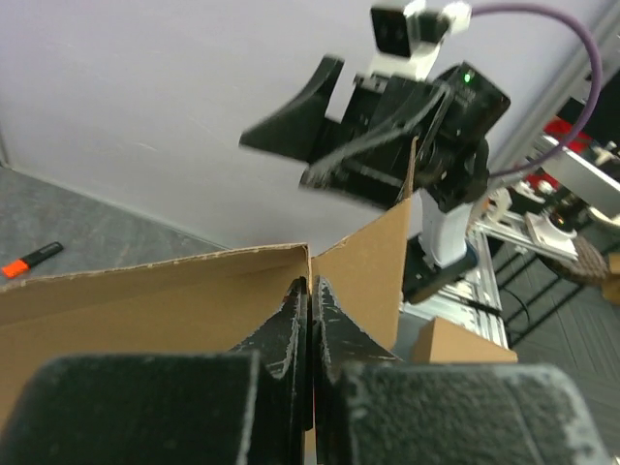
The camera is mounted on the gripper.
The camera is separated from pixel (x=2, y=279) by 27 inches.
The z-distance from the camera to pixel (x=589, y=289) is 100 inches.
Pixel (x=309, y=107) has a depth from the camera of 13 inches.
The distance from the camera to pixel (x=473, y=20) is 22 inches.
Between pixel (x=299, y=292) and pixel (x=370, y=78), the one lying at greater depth is pixel (x=370, y=78).
The actual distance between pixel (x=570, y=116) and pixel (x=370, y=78) is close to 24 inches.
